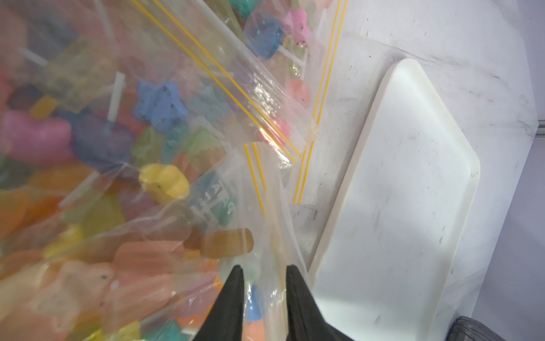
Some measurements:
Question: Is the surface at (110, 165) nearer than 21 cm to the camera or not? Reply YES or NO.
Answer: YES

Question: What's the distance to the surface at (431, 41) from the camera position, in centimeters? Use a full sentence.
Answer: The distance between the lens and the surface at (431, 41) is 21.3 cm.

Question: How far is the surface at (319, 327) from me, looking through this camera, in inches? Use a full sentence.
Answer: The distance between the lens and the surface at (319, 327) is 2.4 in.

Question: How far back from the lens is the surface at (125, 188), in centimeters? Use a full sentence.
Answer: Looking through the camera, the surface at (125, 188) is about 8.9 cm away.

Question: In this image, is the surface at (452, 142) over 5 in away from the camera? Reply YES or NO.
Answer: YES

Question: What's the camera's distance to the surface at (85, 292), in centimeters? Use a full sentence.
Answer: The camera sees the surface at (85, 292) at a depth of 7.7 cm.

